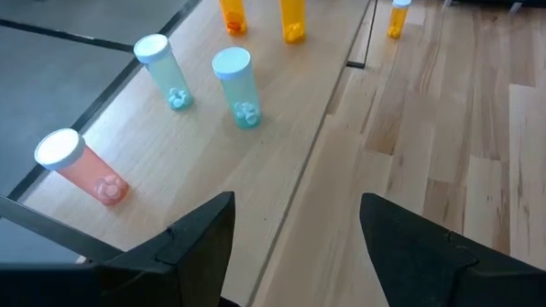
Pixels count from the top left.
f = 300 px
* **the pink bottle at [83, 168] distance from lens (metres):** 0.183
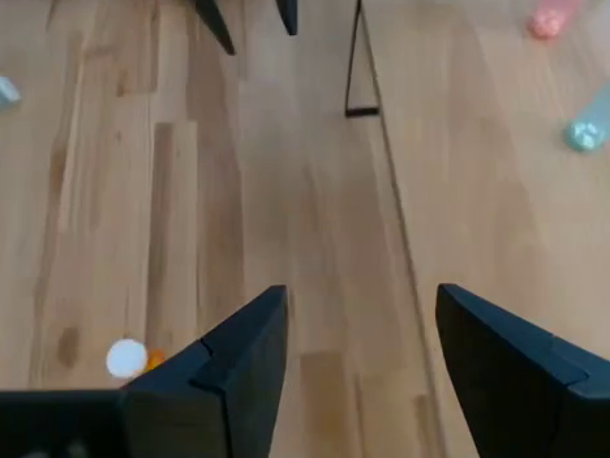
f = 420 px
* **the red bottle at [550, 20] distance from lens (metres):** 0.287
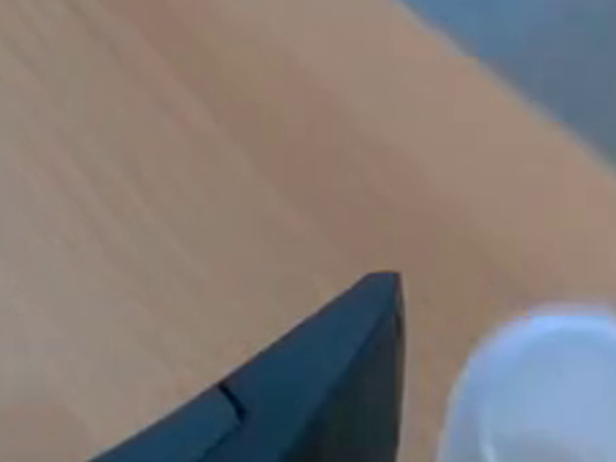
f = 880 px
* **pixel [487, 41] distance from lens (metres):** 1.495
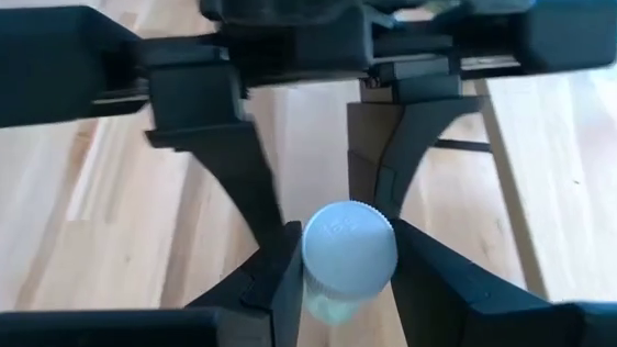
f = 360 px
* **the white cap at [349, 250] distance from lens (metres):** 0.092
